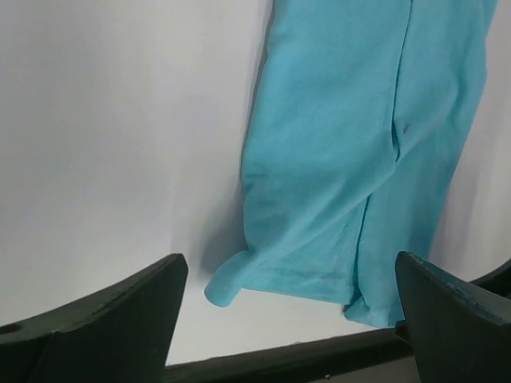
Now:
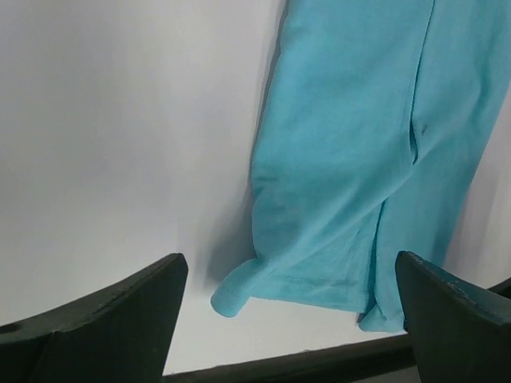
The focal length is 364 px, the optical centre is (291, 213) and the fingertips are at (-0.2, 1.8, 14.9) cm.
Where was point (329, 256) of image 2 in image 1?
[317, 249]
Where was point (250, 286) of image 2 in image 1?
[242, 277]
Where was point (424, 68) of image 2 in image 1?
[404, 71]
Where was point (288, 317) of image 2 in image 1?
[278, 309]
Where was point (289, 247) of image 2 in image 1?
[278, 240]
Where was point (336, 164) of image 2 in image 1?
[322, 161]
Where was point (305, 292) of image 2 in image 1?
[295, 284]
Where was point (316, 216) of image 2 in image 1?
[304, 210]
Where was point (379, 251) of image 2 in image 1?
[365, 245]
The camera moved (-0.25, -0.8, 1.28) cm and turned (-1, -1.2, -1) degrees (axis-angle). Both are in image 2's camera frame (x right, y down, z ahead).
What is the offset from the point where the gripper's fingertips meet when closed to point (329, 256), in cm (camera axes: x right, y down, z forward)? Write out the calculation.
In image 1: (317, 249)
Lens distortion: small
Without the rotation = (317, 249) rotated by (1, 1.2, 1) degrees = (324, 243)
Disparity in y = 243 - 256 = -13 px
Pixels from centre = 243 - 213 = 30 px
Depth = (focal length × move down - pixels from centre × move ahead) / disparity = (364 × (-0.8) - 30 × 1.28) / (-13) = (-291.2 - 38.4) / (-13) = -329.6 / (-13) = 25.4 cm
Right of the camera = (x - centre x) × depth / focal length = (329 - 291) × 25.4 / 364 = 2.7 cm
Down from the camera = (y - centre y) × depth / focal length = (256 - 213) × 25.4 / 364 = 3.0 cm
Offset = (right, down, depth) - fingertips = (2.7, 3.0, 25.4) - (-0.2, 1.8, 14.9) = (2.9, 1.2, 10.5) cm
If I closed now, would that point be between the fingertips? no
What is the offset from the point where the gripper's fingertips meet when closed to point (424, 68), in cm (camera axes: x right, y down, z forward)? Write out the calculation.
In image 1: (404, 71)
Lens distortion: small
Without the rotation = (404, 71) rotated by (1, 1.2, 1) degrees = (416, 65)
Disparity in x = 416 - 424 = -8 px, too small to triangulate
Depth by eye ≈ 26.7 cm
Right of the camera = (x - centre x) × depth / focal length = (424 - 291) × 26.7 / 364 = 9.8 cm
Down from the camera = (y - centre y) × depth / focal length = (68 - 213) × 26.7 / 364 = -10.6 cm
Offset = (right, down, depth) - fingertips = (9.8, -10.6, 26.7) - (-0.2, 1.8, 14.9) = (10.0, -12.4, 11.8) cm
If I closed now, would that point be between the fingertips? no
